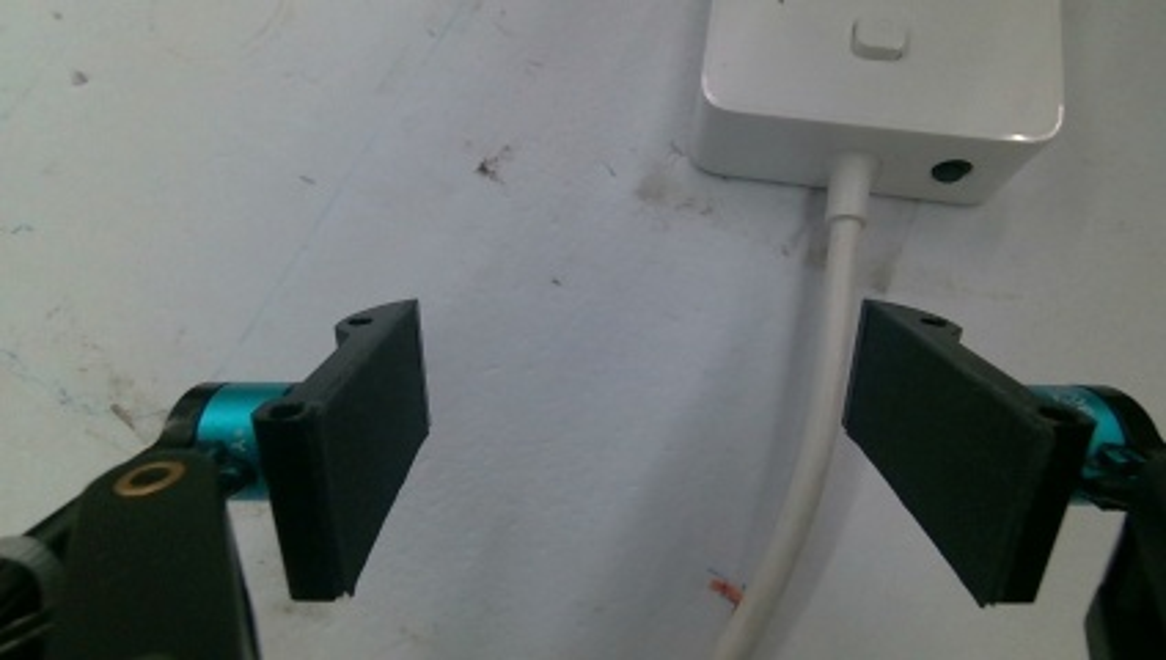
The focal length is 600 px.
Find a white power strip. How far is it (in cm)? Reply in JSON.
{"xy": [911, 81], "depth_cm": 14.7}
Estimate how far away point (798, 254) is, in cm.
16.7
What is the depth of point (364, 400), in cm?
8.2
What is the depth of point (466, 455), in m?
0.16
